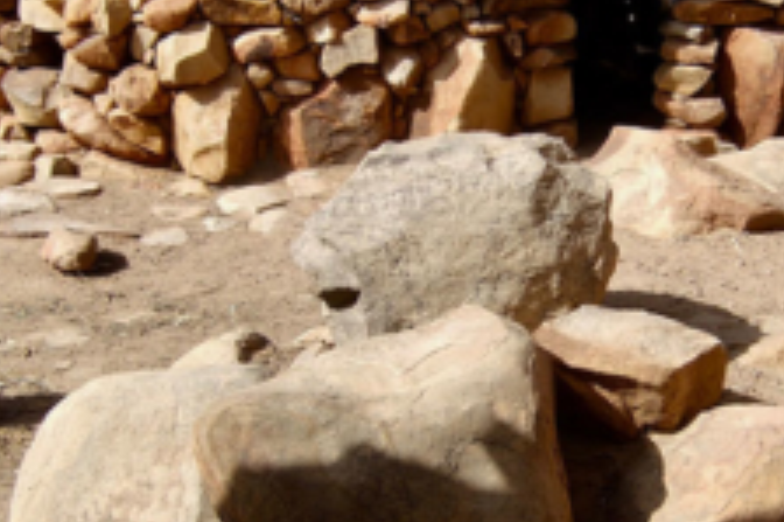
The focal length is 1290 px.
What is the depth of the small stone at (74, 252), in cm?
650.8
